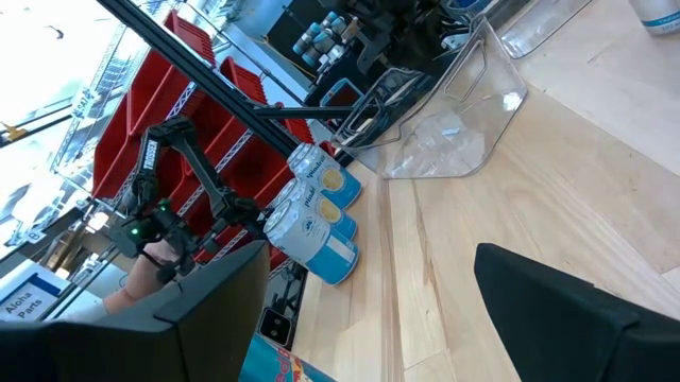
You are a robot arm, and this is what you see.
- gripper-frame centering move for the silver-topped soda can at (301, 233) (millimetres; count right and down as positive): -61, 142
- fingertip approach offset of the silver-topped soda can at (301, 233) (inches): 11.2
